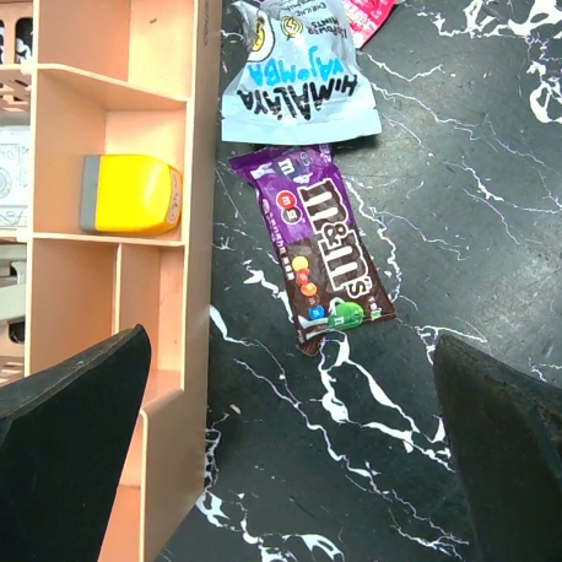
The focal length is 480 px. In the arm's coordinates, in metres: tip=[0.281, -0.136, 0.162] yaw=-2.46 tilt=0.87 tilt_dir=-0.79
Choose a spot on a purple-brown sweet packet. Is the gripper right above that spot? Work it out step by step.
Purple-brown sweet packet: at (331, 280)
Going straight down, the gripper lands at: (320, 315)
Error right in the image: about 0.007 m
Error up in the image: about 0.020 m
Image right, in the arm's axes = (cos(yaw), sin(yaw)) = (cos(-2.46), sin(-2.46)) = (-0.777, -0.630)
Image up, in the arm's axes = (-sin(yaw), cos(yaw)) = (0.630, -0.777)
Move = error right * image right + error up * image up = 0.007 * (-0.777, -0.630) + 0.020 * (0.630, -0.777) = (0.007, -0.020) m
Goal = tip + move = (0.281, -0.136) + (0.007, -0.020) = (0.288, -0.156) m
Distance to move = sqrt(0.007^2 + (-0.020)^2) = 0.021 m
Lined up (within 0.02 m)? 0.021 >= 0.02, so no
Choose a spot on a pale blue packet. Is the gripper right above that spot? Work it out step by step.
Pale blue packet: at (301, 91)
Going straight down, the gripper lands at: (320, 315)
Error right in the image: about -0.010 m
Error up in the image: about 0.127 m
Image right, in the arm's axes = (cos(yaw), sin(yaw)) = (cos(-2.46), sin(-2.46)) = (-0.777, -0.630)
Image up, in the arm's axes = (-sin(yaw), cos(yaw)) = (0.630, -0.777)
Move = error right * image right + error up * image up = -0.010 * (-0.777, -0.630) + 0.127 * (0.630, -0.777) = (0.088, -0.092) m
Goal = tip + move = (0.281, -0.136) + (0.088, -0.092) = (0.369, -0.228) m
Distance to move = sqrt(0.088^2 + (-0.092)^2) = 0.127 m
Lined up (within 0.02 m)? 0.127 >= 0.02, so no
